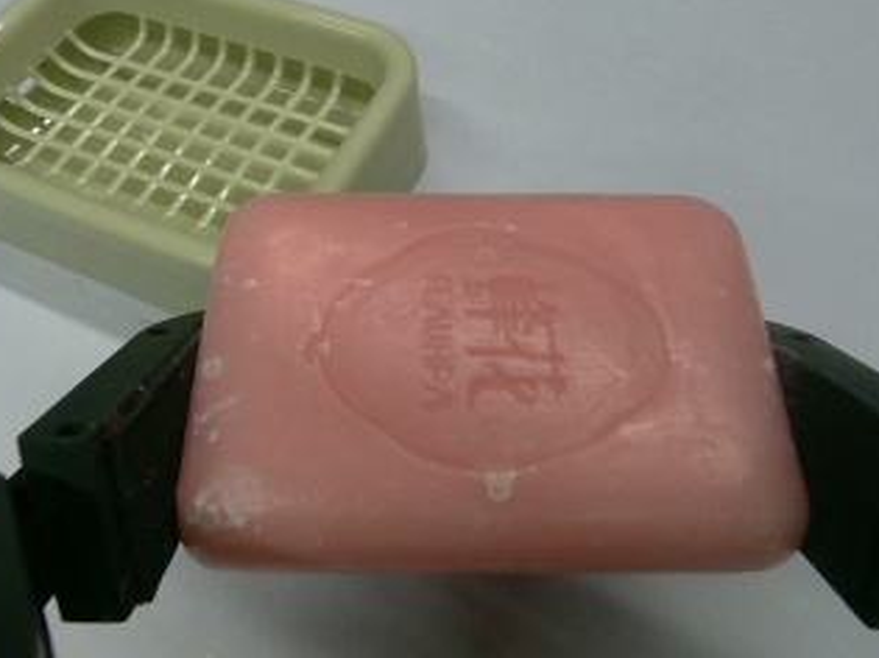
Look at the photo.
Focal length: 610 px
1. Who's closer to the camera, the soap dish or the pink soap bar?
pink soap bar
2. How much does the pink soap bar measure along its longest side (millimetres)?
72
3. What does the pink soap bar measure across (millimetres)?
49
